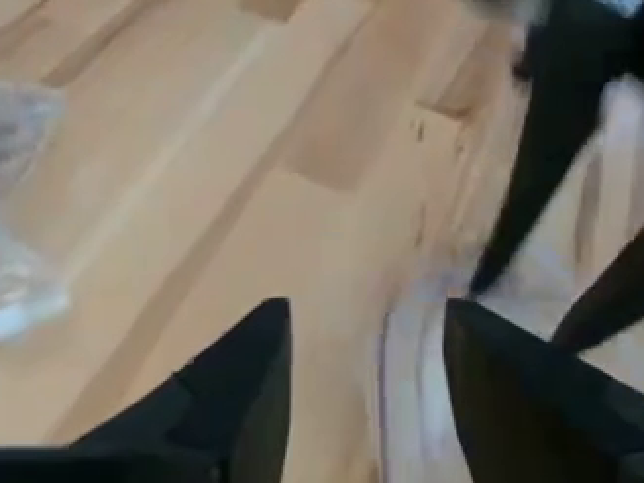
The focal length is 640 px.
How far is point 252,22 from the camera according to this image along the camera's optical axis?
0.383m

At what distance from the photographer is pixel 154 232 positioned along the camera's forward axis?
282 millimetres

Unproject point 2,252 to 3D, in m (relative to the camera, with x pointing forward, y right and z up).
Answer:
(0.241, -0.124, -0.004)

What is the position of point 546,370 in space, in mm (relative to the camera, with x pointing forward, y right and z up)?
(79, 27, -16)

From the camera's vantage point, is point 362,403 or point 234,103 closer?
point 362,403

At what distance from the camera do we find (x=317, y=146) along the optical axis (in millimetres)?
331

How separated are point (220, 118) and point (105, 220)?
0.086 metres

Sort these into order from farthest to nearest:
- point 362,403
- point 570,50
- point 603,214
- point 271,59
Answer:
point 271,59
point 603,214
point 362,403
point 570,50

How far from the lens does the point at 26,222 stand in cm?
27.3

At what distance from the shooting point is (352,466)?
237 mm

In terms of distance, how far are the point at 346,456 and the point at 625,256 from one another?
0.120 m

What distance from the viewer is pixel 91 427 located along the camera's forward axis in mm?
228

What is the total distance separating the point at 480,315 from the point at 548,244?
237 mm

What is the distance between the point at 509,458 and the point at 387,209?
23.7cm

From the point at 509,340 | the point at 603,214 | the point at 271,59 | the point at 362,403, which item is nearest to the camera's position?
the point at 509,340

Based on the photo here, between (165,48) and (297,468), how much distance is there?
24.2cm

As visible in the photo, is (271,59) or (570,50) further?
(271,59)

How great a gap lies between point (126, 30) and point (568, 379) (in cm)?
34.6

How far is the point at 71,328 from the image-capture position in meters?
0.249

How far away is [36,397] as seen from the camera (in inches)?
9.08

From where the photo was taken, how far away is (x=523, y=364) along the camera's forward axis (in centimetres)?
8.0

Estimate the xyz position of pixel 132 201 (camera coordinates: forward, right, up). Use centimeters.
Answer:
(29.0, -8.8, 1.9)

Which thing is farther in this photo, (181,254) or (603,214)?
(603,214)
